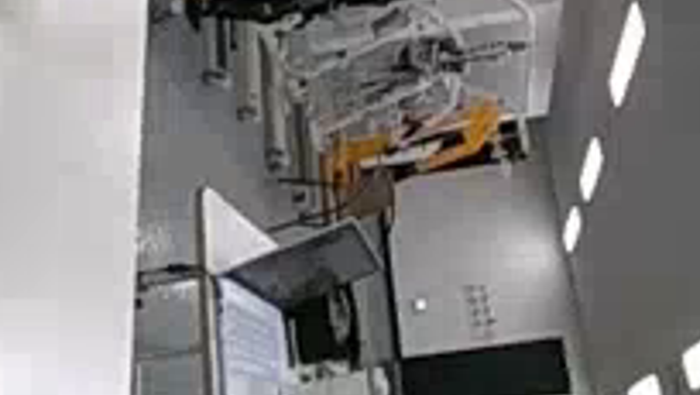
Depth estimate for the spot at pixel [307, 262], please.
130.8 centimetres
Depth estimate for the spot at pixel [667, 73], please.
504.9 centimetres
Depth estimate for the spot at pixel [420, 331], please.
884.6 centimetres
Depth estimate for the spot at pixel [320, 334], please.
165.6 centimetres
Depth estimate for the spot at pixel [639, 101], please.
582.9 centimetres
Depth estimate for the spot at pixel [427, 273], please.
879.7 centimetres
